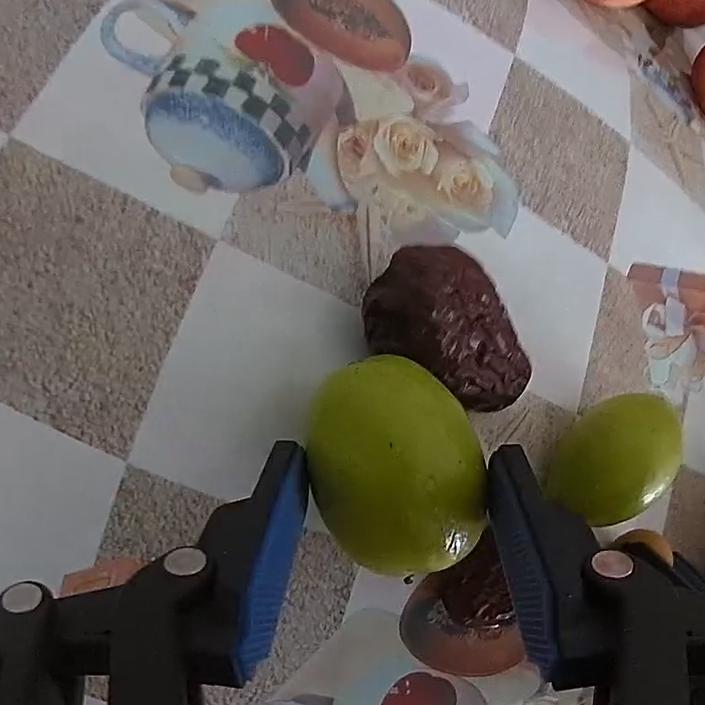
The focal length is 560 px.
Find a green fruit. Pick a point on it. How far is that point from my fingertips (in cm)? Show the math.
Where the fingertips would meet: at (389, 453), depth ≈ 13.1 cm
Green fruit: at (396, 475), depth ≈ 10.4 cm
Ahead = object depth - fingertip depth = 10.4 - 13.1 = -2.7 cm
Right of the fingertips ≈ 0.1 cm
Down from the fingertips ≈ -0.3 cm
Distance = √(ahead² + right² + down²) = √((-2.7)² + 0.1² + (-0.3)²) = 2.7 cm
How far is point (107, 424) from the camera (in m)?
0.12
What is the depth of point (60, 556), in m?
0.10
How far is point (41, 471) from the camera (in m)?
0.11
